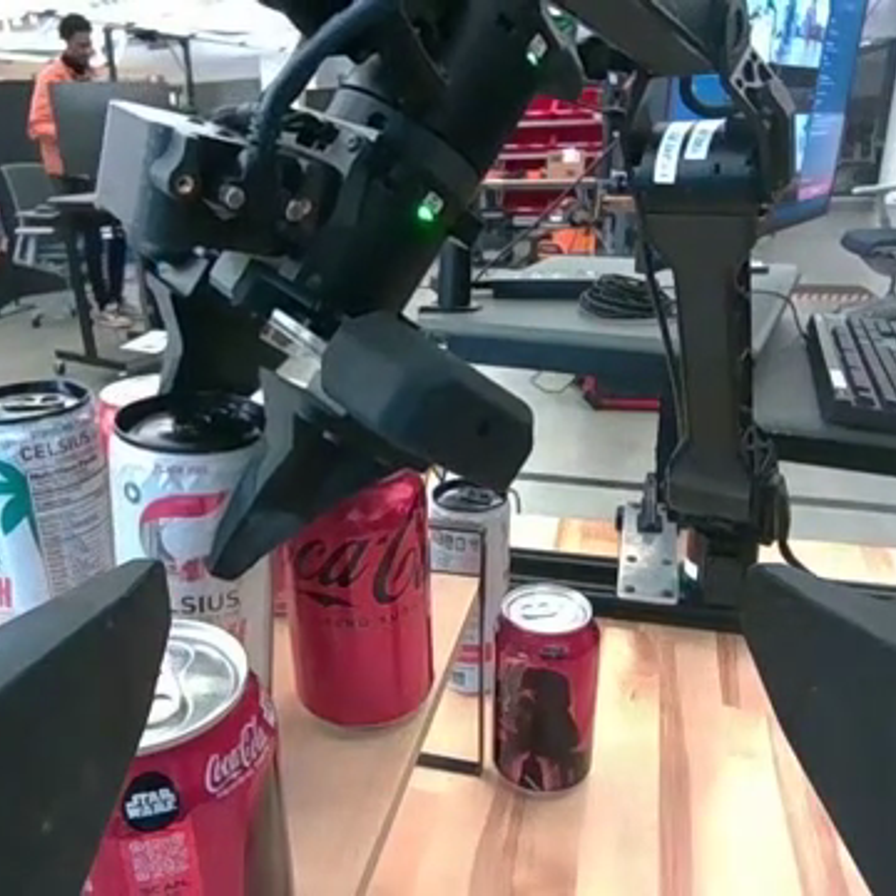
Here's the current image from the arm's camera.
How far do I need to slide sideways to line up with the dark red can at pixel (x=359, y=556)? -> 2.1cm to the left
Which way should I jog the tool to line it up with the tall white can at pixel (x=187, y=436), left or right? -> left
Relative to where the hand is now, is the red Coca-Cola can at pixel (x=175, y=842) left or right? -> left
Along the line the hand is pointing, how far ahead of the fingertips does the red Coca-Cola can at pixel (x=175, y=842) lie? -> about 5.1cm
Along the gripper's pointing direction, would the dark red can at pixel (x=359, y=556) lie beyond a 10cm advance? (Y/N) -> Y
Self-check: in my camera frame, up or down to aim at the red Coca-Cola can at pixel (x=175, y=842)? -> down
